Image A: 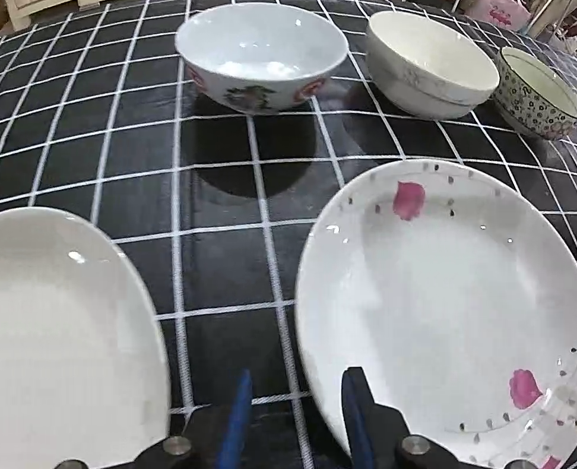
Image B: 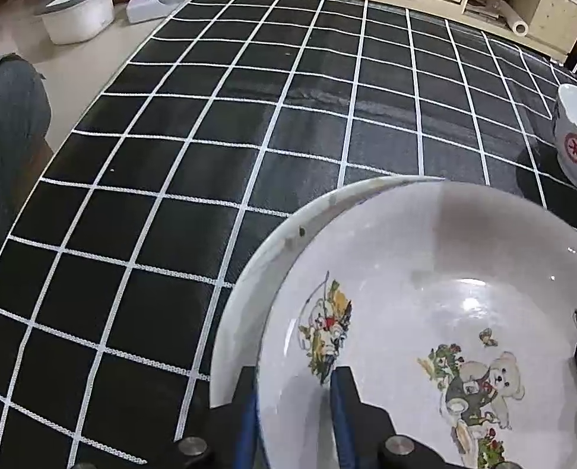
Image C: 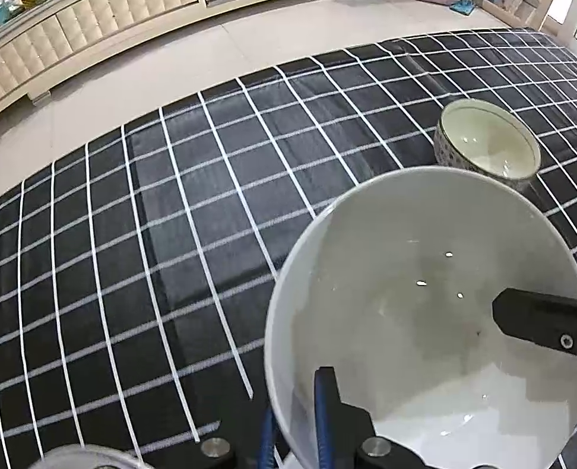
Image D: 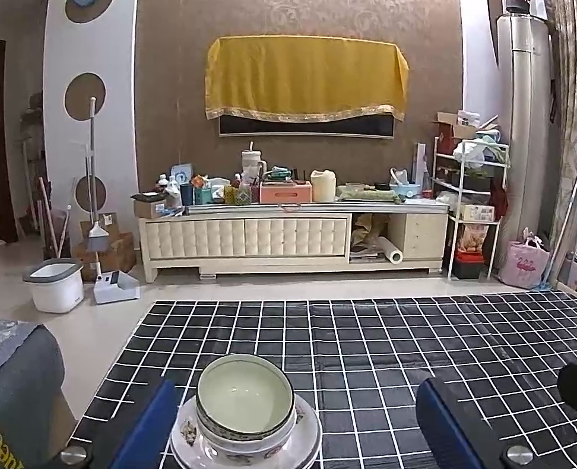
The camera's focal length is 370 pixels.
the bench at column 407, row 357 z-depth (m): 0.590
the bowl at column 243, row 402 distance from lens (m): 0.344
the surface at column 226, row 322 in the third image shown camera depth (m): 0.267
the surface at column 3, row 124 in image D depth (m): 2.574
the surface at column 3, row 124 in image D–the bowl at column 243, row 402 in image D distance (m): 3.716
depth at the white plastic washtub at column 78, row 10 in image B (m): 0.994
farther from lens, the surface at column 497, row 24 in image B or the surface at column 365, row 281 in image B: surface at column 497, row 24 in image B
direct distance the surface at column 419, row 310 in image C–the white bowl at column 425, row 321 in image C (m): 0.006
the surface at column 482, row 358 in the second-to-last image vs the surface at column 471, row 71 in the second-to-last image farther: surface at column 471, row 71 in the second-to-last image
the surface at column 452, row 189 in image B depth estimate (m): 0.144
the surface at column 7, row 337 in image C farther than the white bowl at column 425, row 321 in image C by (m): 0.136
